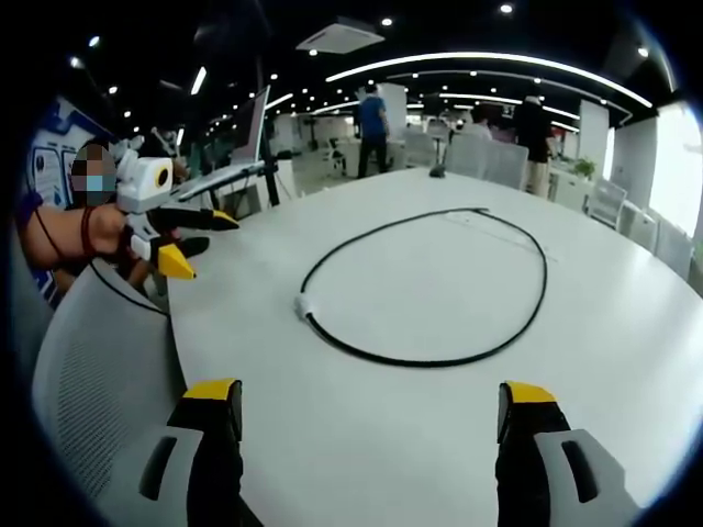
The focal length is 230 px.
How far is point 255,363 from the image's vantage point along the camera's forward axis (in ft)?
0.721

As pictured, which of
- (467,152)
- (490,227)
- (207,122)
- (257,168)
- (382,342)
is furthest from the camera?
(207,122)

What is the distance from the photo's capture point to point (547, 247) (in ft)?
1.285

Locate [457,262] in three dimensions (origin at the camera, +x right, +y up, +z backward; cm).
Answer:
(15.8, 1.8, -35.9)

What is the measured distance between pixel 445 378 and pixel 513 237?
390 mm

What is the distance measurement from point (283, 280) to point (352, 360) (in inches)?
7.15

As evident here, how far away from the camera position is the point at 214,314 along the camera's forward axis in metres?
0.286

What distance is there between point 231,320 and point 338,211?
15.75 inches

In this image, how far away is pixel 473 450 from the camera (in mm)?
132

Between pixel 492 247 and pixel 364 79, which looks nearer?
pixel 492 247

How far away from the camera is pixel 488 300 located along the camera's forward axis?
280 millimetres

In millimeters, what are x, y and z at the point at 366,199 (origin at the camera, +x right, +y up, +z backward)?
(15, 219, -660)

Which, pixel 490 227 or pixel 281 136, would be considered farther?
pixel 281 136

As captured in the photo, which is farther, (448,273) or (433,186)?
(433,186)

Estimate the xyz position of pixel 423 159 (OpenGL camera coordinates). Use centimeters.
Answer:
(90.1, 165.2, -300.7)

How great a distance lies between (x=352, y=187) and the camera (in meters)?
0.797

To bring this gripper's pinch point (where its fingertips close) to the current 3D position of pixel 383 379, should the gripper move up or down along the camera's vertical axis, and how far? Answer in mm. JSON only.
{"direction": "down", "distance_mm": 38}

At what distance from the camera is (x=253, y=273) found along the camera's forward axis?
1.204 ft

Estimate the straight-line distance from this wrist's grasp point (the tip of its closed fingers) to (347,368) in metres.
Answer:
0.098

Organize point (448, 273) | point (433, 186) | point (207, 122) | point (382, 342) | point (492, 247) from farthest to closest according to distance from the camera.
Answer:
point (207, 122) → point (433, 186) → point (492, 247) → point (448, 273) → point (382, 342)

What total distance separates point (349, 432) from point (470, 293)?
0.767ft

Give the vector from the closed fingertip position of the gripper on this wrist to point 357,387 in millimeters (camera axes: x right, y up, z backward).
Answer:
(-7, -43, -73)

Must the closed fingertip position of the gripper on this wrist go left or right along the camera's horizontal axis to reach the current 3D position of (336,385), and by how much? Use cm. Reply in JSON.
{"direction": "left", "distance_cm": 2.7}

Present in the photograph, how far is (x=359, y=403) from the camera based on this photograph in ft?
0.602

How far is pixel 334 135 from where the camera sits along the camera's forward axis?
5.024 meters

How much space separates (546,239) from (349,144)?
4.172 m

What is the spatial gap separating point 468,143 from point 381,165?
8.633 ft
